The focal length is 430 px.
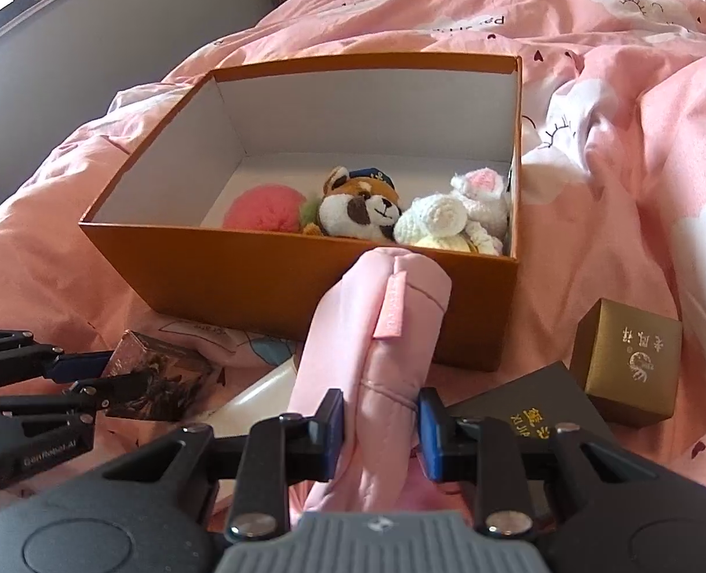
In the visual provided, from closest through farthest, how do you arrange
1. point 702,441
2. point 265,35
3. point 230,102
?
point 702,441
point 230,102
point 265,35

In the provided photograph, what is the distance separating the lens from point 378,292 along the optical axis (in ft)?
0.47

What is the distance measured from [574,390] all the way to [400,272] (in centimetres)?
12.3

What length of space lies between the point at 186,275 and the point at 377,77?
0.754 feet

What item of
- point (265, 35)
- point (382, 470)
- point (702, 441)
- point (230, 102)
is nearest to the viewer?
point (382, 470)

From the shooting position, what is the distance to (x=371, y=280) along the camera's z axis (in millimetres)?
148

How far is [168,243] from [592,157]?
0.34m

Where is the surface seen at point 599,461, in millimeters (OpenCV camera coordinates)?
(47, 34, 69)

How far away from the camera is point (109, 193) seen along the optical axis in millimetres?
299

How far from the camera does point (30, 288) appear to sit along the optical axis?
292mm

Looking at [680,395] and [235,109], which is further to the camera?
[235,109]

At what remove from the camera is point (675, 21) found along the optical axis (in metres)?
0.49

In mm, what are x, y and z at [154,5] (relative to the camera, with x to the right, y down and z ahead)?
(-840, -1155, 1377)

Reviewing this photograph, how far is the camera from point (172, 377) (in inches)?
10.68

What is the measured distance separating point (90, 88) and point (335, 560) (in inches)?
68.19

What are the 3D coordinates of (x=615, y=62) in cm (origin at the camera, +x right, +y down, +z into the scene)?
(25.0, -22.2, 32.4)

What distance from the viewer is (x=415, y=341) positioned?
138 mm

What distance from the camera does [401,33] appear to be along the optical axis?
481 millimetres

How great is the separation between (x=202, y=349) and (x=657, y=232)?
35.9 centimetres

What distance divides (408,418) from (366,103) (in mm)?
324

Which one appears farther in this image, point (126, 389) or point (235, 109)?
point (235, 109)

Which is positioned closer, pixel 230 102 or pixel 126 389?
pixel 126 389

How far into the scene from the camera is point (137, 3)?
130.1 centimetres
